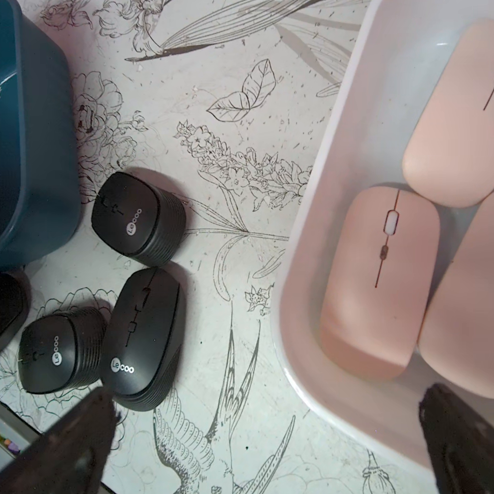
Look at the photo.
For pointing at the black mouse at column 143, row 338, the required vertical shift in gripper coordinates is down.
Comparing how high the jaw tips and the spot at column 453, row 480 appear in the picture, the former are higher.
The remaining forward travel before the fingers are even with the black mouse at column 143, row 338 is 10.9 centimetres.
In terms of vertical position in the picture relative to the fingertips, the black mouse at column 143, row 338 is further up.
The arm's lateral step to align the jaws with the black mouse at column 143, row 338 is 9.1 centimetres to the left.
